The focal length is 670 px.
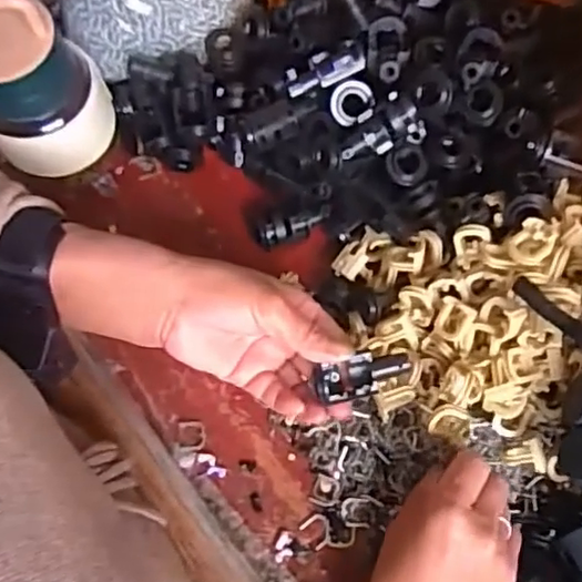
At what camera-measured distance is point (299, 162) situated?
0.466 m

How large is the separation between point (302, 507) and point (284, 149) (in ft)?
0.761

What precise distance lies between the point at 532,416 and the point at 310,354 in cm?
14.1

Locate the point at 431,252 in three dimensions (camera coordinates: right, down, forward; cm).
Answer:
(8.8, -2.4, 42.1)

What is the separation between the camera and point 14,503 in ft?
0.819

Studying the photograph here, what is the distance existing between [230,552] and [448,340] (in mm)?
182

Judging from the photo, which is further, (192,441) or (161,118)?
(161,118)

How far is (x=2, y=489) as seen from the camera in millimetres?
251

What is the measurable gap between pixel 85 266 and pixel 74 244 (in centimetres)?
1.3

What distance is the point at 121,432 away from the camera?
421mm

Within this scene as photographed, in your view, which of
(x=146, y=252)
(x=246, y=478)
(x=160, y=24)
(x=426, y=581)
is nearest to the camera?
(x=426, y=581)

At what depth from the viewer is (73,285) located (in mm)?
377

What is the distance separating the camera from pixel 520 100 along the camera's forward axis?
0.436 metres

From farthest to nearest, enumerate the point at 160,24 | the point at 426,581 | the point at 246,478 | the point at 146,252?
the point at 160,24
the point at 246,478
the point at 146,252
the point at 426,581

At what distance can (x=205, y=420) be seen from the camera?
436 mm

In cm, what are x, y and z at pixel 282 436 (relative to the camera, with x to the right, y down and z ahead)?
(-0.6, 9.4, 42.9)

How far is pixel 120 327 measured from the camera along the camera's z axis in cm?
38.1

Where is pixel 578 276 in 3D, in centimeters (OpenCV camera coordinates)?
(17.1, -0.9, 39.0)

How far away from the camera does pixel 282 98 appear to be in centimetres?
45.4

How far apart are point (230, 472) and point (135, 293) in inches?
5.17

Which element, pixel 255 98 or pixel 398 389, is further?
pixel 255 98

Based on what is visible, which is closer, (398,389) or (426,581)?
(426,581)

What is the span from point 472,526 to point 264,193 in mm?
267
